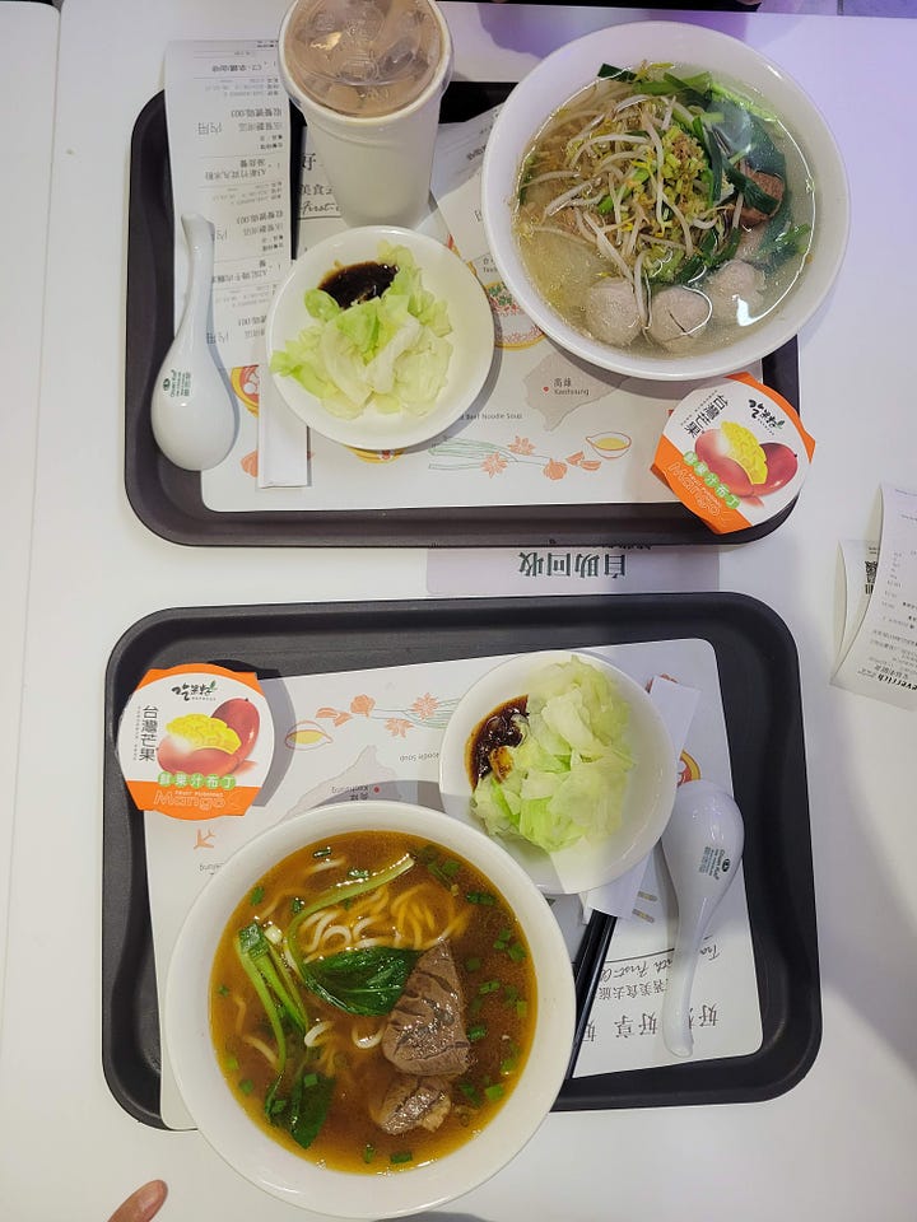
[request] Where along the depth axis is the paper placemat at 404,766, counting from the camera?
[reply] 73.7 centimeters
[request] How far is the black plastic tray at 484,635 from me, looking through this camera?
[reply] 75.7 centimeters
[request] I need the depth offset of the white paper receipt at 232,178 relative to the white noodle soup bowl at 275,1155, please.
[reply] 14.1 centimeters
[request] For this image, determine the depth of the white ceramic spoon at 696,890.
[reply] 71.8 centimeters
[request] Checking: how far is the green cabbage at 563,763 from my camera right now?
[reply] 69.6 centimeters
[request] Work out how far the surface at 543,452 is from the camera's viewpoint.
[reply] 76.1 centimeters
